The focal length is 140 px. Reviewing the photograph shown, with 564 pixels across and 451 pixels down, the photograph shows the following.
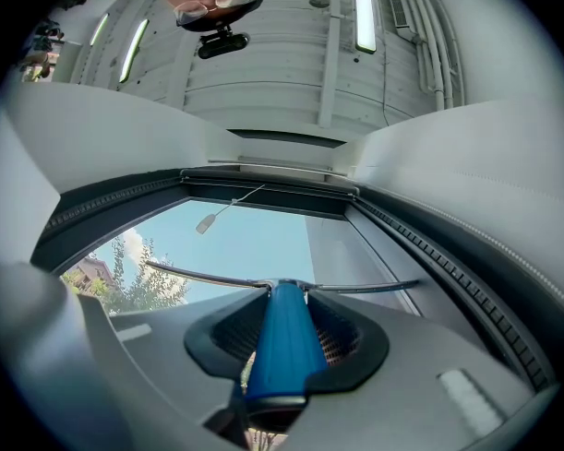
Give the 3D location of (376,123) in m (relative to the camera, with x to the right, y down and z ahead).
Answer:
(1.003, -1.106, 1.099)

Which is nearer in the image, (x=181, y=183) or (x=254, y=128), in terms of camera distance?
(x=181, y=183)

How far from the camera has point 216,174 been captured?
1.537 feet

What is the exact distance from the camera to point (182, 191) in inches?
19.08

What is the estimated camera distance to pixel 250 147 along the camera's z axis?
1.075 meters

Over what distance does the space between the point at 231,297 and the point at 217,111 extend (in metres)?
1.874

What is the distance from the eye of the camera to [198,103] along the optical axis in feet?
3.872

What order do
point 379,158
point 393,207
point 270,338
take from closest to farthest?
point 270,338, point 393,207, point 379,158

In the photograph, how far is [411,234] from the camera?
0.193 meters

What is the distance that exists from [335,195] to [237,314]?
0.463m

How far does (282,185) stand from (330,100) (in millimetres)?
1177

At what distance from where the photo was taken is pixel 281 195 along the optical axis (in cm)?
47.7

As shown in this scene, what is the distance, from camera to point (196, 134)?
1.716 feet

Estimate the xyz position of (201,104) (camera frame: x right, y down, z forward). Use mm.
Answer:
(-958, -1395, 1185)

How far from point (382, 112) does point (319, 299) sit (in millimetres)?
1922

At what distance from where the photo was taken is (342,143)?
1101mm

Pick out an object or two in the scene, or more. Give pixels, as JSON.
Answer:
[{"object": "blade", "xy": [222, 278]}, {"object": "blue handle", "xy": [284, 345]}]

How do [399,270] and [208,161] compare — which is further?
[208,161]
